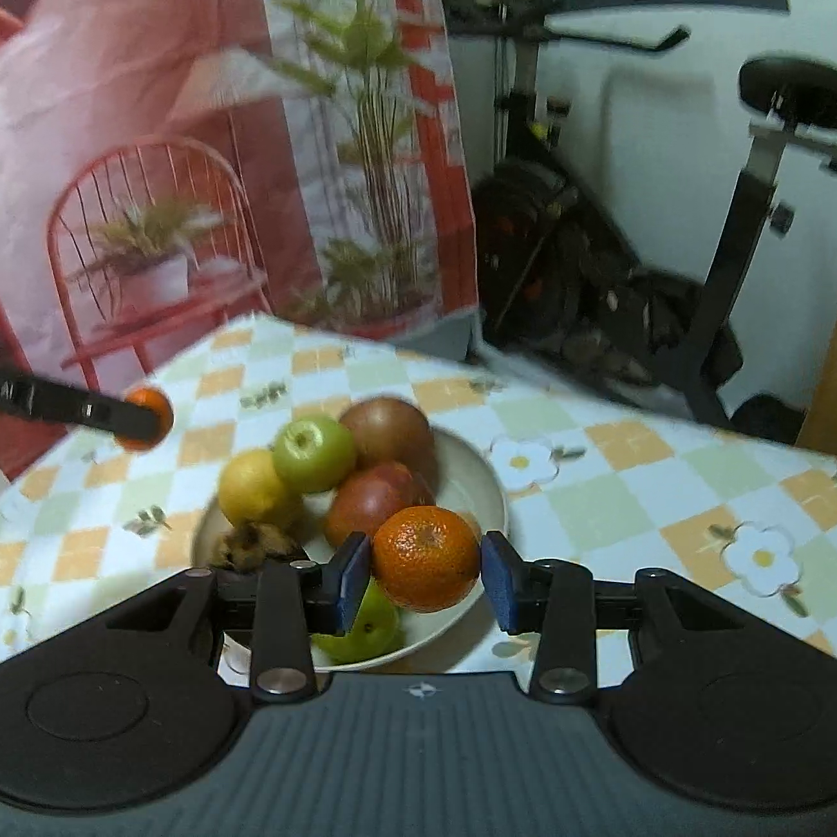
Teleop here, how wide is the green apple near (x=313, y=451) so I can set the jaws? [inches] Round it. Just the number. 2
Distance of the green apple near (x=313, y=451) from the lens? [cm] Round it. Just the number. 25
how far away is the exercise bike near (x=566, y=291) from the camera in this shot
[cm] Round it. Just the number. 104
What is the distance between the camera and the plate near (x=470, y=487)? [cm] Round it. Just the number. 30
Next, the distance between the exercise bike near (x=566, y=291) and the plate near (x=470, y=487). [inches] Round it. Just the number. 34
